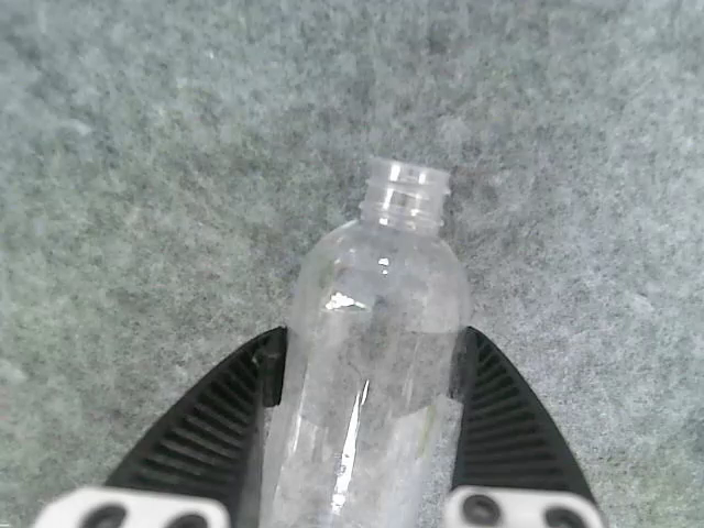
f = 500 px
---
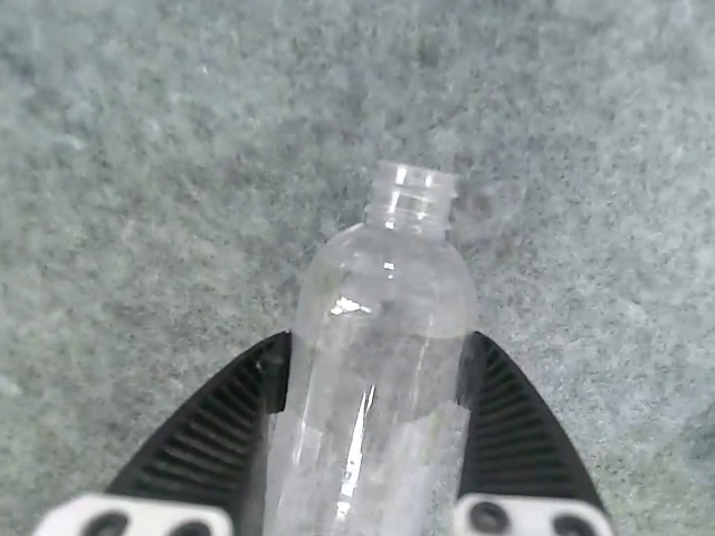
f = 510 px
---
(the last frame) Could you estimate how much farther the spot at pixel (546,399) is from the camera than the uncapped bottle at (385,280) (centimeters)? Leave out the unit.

2.9

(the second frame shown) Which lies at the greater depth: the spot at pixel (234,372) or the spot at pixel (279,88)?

spot at pixel (279,88)

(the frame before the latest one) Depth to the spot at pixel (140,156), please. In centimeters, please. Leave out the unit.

12.6

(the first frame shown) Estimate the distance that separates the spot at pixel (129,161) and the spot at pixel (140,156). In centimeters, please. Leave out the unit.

0.3

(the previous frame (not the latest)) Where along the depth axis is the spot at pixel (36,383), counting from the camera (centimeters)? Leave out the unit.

13.6

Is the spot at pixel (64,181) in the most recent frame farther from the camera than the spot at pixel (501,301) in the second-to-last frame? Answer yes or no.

no

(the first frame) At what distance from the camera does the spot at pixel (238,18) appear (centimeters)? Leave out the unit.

12.1

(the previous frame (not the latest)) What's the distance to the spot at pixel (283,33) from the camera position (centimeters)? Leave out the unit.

12.4

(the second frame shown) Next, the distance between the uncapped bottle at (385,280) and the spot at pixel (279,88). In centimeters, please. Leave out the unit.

5.6

